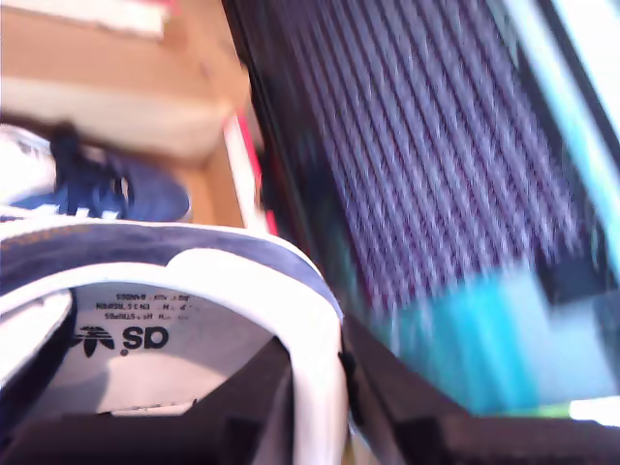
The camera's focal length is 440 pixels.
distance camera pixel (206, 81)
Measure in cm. 50.8 centimetres
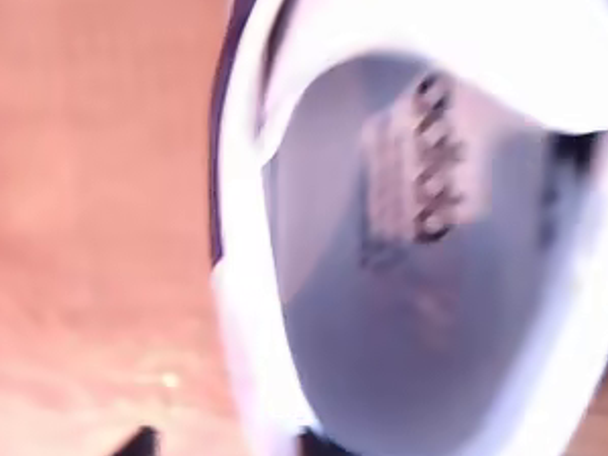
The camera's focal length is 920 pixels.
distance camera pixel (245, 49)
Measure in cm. 16.6 centimetres
